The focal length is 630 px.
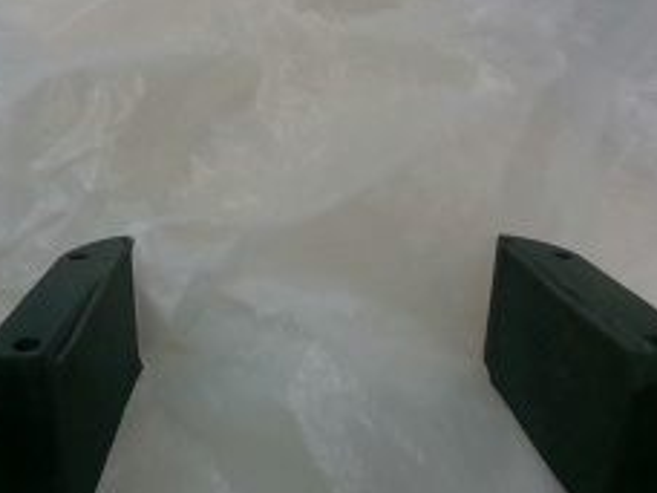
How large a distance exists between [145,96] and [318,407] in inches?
3.15

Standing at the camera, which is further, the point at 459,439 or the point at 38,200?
the point at 38,200

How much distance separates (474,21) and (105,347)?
0.395ft

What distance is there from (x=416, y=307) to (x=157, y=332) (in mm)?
44

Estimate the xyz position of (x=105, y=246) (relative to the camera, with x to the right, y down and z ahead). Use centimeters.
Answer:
(-3.5, 0.0, 9.5)

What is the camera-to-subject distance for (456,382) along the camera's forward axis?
0.101 m

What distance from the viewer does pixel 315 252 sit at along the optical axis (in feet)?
0.369

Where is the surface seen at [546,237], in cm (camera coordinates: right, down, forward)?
(3.9, -0.2, 11.7)

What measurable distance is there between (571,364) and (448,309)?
0.029 meters

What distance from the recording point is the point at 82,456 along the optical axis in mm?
75

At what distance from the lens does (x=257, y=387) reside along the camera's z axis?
9.6 cm

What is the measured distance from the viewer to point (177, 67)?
13.8 cm

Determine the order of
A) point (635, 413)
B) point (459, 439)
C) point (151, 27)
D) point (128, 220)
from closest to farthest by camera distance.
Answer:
point (635, 413) < point (459, 439) < point (128, 220) < point (151, 27)

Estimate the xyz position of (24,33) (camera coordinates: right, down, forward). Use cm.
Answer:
(-8.0, -5.6, 15.6)

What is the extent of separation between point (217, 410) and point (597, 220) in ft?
0.254

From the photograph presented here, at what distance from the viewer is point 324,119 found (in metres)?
0.136

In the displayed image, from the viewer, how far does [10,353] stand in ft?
0.216

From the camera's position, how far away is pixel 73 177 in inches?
4.94

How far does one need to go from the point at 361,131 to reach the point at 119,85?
55 millimetres

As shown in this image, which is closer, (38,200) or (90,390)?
(90,390)

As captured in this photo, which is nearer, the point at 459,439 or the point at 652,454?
the point at 652,454

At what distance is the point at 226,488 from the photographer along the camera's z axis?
8.8 cm

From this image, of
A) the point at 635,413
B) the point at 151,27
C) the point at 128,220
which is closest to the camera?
the point at 635,413
